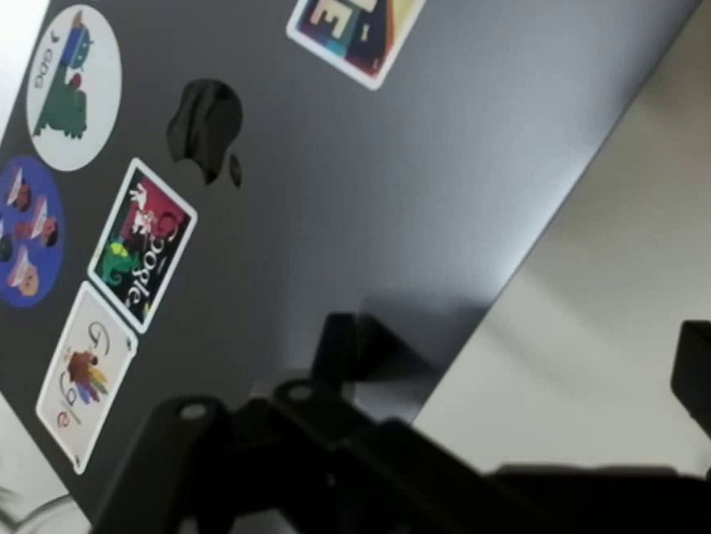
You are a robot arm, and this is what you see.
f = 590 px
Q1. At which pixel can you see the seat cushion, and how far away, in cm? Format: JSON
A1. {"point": null, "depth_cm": null}

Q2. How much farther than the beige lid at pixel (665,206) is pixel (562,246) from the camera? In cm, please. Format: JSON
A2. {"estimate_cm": null}

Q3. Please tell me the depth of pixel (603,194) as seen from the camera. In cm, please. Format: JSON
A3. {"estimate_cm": 31.9}

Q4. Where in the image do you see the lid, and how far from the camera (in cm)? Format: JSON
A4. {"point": [374, 187], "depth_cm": 15.3}

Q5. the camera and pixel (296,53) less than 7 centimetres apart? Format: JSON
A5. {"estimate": false}

